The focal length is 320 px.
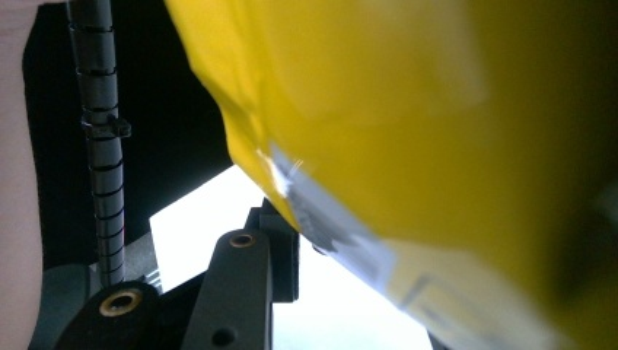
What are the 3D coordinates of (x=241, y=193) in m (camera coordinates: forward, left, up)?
(0.331, 0.070, -0.019)

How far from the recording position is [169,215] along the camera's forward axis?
0.34 meters

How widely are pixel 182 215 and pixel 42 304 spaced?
134 mm

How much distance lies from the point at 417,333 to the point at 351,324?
41mm

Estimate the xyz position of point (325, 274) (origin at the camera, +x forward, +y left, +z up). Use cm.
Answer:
(23.6, -1.3, -7.5)

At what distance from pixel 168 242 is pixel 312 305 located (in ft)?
0.56

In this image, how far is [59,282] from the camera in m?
0.24

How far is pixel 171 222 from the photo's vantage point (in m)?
0.33

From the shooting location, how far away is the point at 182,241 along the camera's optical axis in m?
0.31

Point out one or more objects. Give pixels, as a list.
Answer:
- yellow bag [408,124]

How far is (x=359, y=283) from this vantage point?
0.733 ft

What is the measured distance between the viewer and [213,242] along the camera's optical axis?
294 millimetres

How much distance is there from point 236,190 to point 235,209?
2.7cm

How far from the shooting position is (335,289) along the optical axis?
22.6cm

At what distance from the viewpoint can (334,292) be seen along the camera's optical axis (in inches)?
8.84
